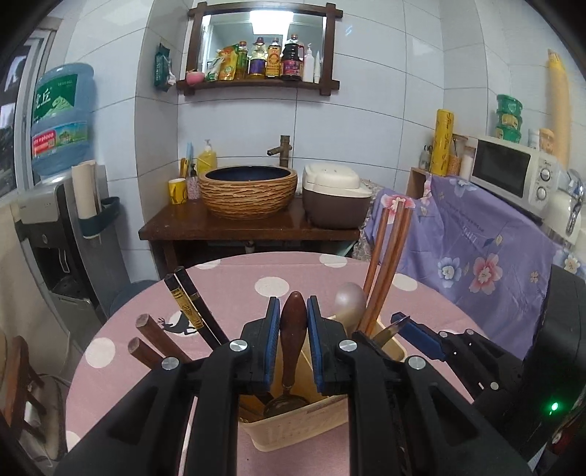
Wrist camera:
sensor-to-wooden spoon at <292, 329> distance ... 11.1 cm
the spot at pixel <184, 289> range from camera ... 12.9 cm
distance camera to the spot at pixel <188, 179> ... 90.8 cm
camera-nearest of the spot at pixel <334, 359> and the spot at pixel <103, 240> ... The spot at pixel <334, 359>
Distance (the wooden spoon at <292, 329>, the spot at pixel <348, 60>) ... 124.1 cm
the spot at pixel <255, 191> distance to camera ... 69.2 cm
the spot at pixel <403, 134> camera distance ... 103.4 cm
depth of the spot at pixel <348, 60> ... 82.4 cm
